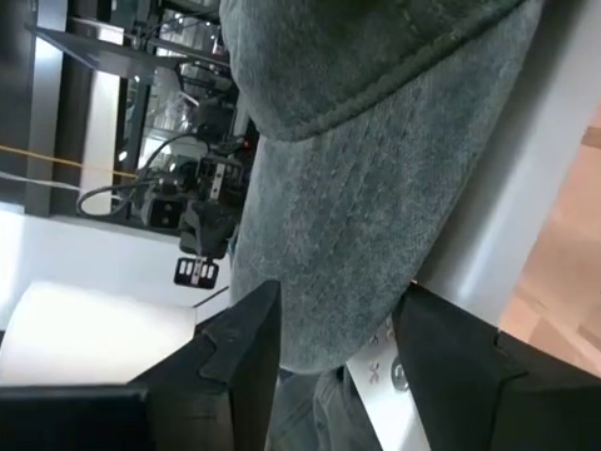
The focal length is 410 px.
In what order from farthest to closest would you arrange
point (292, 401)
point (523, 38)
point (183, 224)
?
point (183, 224)
point (292, 401)
point (523, 38)

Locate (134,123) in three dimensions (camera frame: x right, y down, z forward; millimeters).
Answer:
(-1381, -851, 3381)

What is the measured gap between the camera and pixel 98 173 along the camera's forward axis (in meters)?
3.447

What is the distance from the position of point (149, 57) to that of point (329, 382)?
36.20 inches

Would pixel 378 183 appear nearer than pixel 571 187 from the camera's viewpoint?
Yes

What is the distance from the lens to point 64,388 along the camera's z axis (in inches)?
1.40

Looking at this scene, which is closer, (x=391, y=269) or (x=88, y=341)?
(x=391, y=269)

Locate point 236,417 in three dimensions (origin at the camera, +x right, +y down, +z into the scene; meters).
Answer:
(-0.010, 0.029, 0.061)

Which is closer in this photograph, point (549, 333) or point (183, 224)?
point (549, 333)

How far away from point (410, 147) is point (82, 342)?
2.043 ft

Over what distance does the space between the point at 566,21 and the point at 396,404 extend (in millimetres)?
102

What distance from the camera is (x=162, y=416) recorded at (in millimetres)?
36

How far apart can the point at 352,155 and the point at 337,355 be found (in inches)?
2.17

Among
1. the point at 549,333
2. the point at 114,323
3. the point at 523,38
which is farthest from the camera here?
the point at 114,323

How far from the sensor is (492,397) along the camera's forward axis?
0.060m

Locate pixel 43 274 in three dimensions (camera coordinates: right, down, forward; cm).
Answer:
(-202.7, 38.9, 319.3)

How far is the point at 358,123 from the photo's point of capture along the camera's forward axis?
0.106 m

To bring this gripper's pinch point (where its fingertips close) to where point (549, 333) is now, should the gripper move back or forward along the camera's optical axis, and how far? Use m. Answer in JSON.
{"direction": "forward", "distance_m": 0.118}

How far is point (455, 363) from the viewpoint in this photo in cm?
7.1

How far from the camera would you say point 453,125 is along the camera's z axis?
93 millimetres

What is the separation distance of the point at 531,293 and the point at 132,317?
55.7cm

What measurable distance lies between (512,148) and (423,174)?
22 mm

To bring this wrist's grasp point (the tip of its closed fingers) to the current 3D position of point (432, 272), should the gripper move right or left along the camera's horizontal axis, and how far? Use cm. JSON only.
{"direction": "right", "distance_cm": 2.3}

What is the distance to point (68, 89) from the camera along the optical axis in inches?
125.29

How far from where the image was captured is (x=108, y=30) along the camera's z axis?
10.548 feet

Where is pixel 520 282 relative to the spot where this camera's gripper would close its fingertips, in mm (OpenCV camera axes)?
(128, 18, 147)

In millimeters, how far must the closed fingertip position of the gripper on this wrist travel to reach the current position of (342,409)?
286
